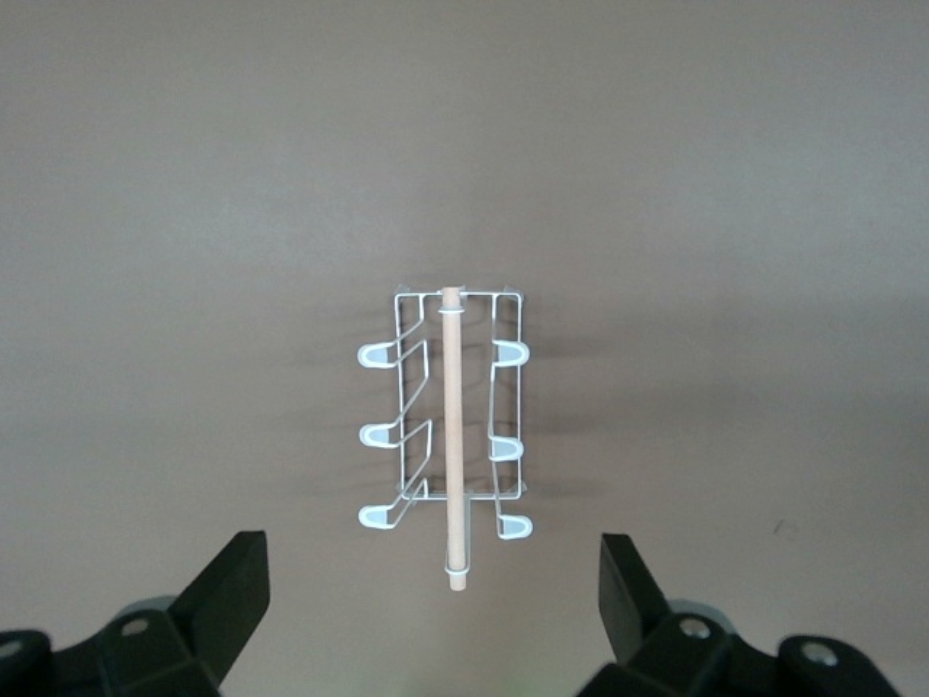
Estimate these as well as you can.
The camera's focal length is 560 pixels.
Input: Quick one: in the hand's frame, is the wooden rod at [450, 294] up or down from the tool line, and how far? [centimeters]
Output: 8 up
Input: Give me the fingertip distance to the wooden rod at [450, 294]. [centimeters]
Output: 28
